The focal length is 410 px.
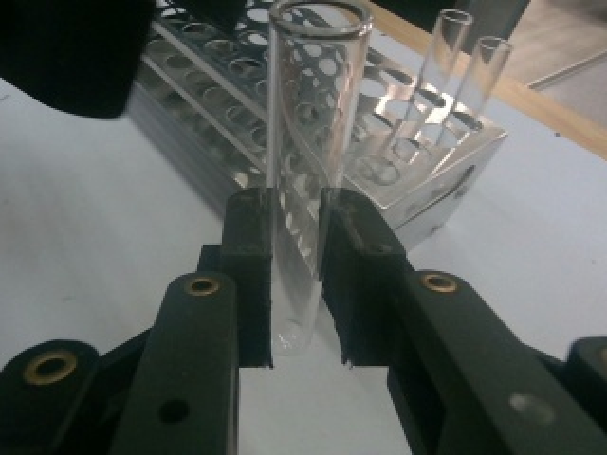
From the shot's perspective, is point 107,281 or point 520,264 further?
point 520,264

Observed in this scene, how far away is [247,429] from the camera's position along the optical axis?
171 millimetres

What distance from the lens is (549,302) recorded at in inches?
9.80

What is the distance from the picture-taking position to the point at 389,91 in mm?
225

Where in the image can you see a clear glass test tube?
[310, 143]

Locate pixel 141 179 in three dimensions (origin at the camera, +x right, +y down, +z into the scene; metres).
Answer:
(-0.102, -0.030, 0.249)

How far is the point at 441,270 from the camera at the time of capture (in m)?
0.249

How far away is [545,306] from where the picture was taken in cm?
24.6

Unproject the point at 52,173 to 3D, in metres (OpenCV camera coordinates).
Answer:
(-0.154, -0.033, 0.238)

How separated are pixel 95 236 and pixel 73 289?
3.4 cm

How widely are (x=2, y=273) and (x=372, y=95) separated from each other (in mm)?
209

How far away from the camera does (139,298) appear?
0.650ft

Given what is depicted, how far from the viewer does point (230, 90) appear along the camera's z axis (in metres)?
0.206

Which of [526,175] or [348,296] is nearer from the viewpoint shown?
[348,296]

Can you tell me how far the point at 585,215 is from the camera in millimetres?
307

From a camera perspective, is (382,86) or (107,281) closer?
(107,281)

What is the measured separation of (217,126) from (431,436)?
0.202 metres

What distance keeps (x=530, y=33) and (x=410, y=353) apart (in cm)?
284.6
